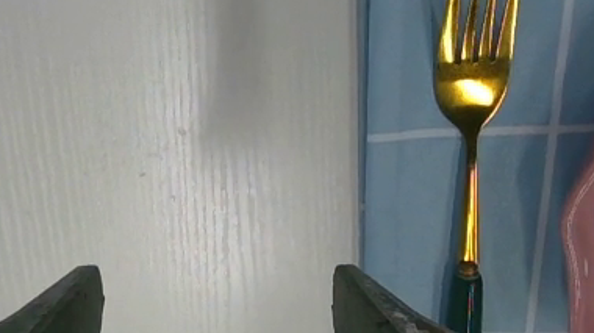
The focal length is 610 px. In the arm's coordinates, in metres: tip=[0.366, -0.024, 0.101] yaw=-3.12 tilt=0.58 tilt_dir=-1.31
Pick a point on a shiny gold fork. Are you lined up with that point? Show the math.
Shiny gold fork: at (475, 136)
Where the gripper would land: (252, 176)
Offset right in the picture: about 0.079 m
Offset up in the picture: about 0.017 m
Picture right, in the arm's axes = (cos(yaw), sin(yaw)) = (cos(-3.12), sin(-3.12)) = (-1.000, -0.022)
Picture up, in the arm's axes = (-sin(yaw), cos(yaw)) = (0.022, -1.000)
Move = offset right * picture right + offset up * picture up = 0.079 * (-1.000, -0.022) + 0.017 * (0.022, -1.000) = (-0.079, -0.019) m
Goal = tip + move = (0.366, -0.024) + (-0.079, -0.019) = (0.287, -0.043) m
Length of the move = sqrt((-0.079)^2 + (-0.019)^2) = 0.081 m
Lined up (within 0.02 m)? 0.081 >= 0.02, so no
